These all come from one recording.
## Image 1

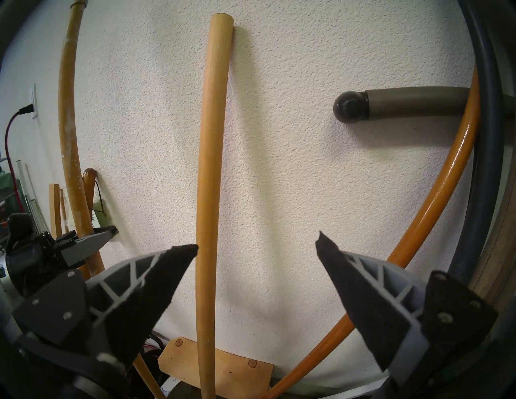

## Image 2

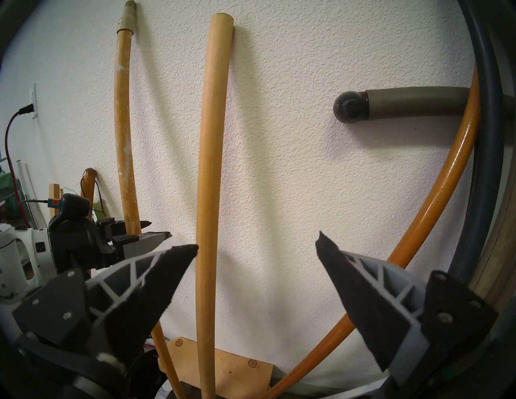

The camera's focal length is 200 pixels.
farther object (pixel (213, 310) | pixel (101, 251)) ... pixel (213, 310)
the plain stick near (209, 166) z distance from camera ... 25.1 cm
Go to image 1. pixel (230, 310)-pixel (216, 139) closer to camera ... pixel (216, 139)
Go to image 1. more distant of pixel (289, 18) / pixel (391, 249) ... pixel (391, 249)
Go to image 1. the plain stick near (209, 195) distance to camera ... 25.9 cm
